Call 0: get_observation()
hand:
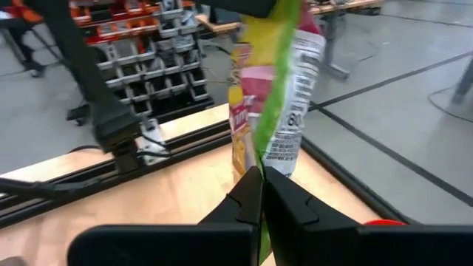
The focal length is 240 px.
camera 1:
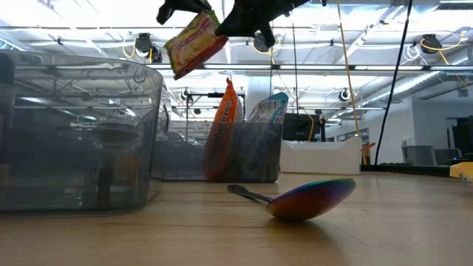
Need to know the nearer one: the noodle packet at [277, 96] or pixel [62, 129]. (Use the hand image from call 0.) The noodle packet at [277, 96], by the look of it.
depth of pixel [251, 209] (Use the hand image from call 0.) The depth is 2.6 inches.
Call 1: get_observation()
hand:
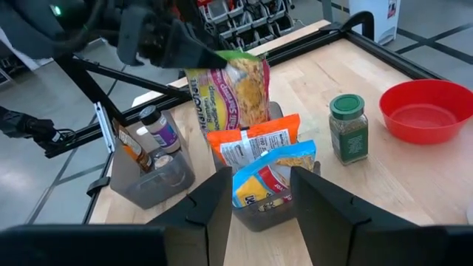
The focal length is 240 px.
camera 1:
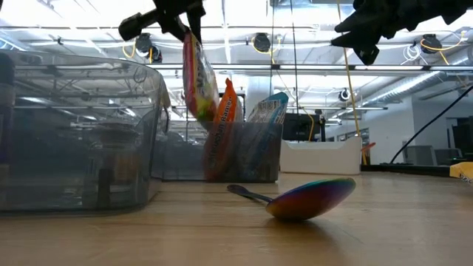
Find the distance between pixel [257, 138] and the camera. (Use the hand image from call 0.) I'd say 4.4 inches.
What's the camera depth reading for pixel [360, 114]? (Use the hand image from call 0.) Looks like 84.4 inches.
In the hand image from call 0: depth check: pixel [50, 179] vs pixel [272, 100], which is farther Probably pixel [50, 179].
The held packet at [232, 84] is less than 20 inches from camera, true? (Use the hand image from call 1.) Yes
